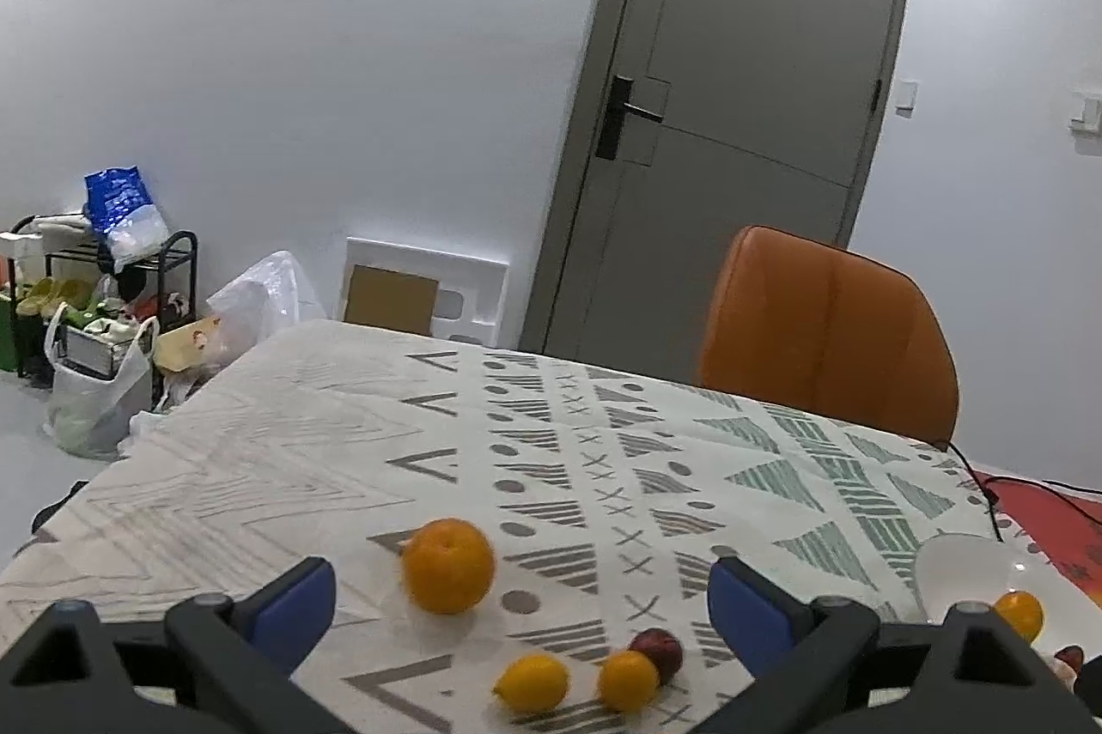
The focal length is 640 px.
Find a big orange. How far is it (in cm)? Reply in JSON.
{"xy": [447, 559], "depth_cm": 26.6}
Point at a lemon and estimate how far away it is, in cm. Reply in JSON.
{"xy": [532, 682], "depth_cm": 23.0}
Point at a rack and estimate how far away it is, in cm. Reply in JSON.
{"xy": [179, 249], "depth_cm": 163.8}
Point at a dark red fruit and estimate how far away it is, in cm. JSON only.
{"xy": [657, 644], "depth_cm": 26.0}
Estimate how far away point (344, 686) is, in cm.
22.4
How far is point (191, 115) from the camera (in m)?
1.523
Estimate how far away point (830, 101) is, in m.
1.536
